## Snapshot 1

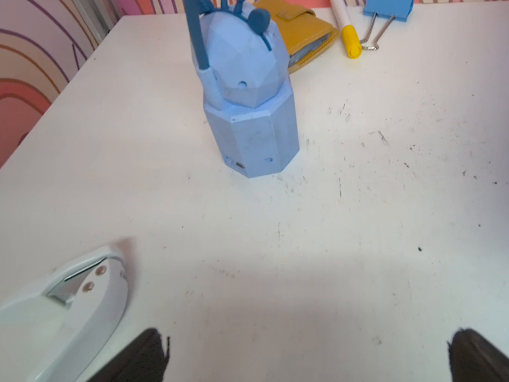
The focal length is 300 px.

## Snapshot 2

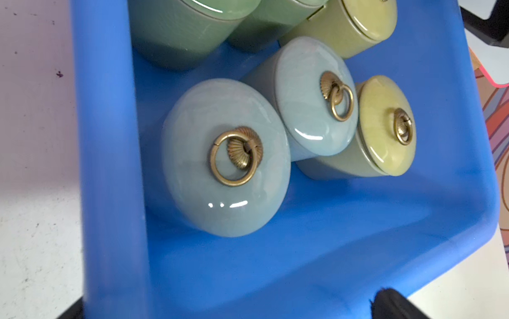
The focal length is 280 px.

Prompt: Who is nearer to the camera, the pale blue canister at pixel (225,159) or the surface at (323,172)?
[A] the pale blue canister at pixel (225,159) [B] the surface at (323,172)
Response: A

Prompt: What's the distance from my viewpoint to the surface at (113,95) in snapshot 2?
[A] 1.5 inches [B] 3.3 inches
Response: B

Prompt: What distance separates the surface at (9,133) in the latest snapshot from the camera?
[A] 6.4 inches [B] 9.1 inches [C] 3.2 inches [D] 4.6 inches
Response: A

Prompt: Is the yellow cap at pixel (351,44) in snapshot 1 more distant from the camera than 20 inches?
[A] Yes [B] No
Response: B

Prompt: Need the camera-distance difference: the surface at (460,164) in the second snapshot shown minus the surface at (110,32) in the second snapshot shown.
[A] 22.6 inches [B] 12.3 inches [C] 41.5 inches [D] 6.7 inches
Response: D

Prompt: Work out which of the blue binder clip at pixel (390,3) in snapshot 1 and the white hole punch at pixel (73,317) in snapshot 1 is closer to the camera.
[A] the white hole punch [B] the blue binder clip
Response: A

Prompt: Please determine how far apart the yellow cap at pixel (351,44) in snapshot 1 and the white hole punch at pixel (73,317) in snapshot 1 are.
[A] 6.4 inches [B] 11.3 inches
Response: B

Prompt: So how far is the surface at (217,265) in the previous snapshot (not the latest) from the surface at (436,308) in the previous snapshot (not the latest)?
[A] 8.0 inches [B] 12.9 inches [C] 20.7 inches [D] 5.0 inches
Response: D

